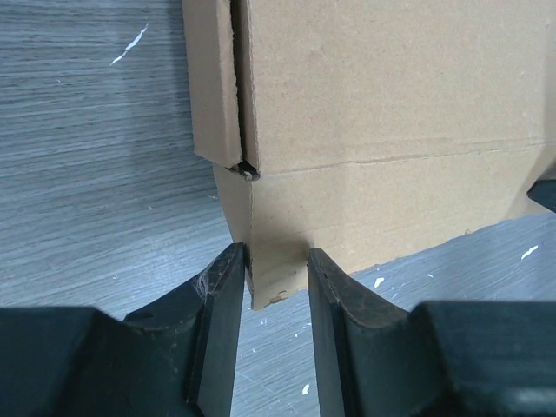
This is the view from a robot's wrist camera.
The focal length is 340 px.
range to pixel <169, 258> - 19.4 cm
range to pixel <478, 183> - 18.8 cm
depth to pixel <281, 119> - 12.0 cm
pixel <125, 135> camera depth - 16.8 cm
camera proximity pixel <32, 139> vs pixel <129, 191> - pixel <32, 139>
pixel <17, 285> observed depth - 16.3 cm
